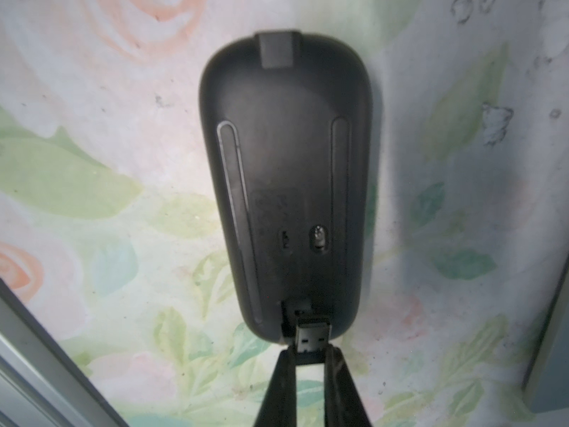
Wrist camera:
I'd like the distance from the camera to the black mouse at (288, 177). (in cm) A rough figure will do.
=> 8
I'd like the distance from the camera to the wireless mouse receiver at (310, 335). (in cm) A rough figure will do.
=> 9
I'd like the distance from the camera to the spot at (62, 352). (in cm) A rough figure will do.
=> 14
I'd like the distance from the camera to the spot at (145, 90). (in cm) A rough figure will do.
=> 9
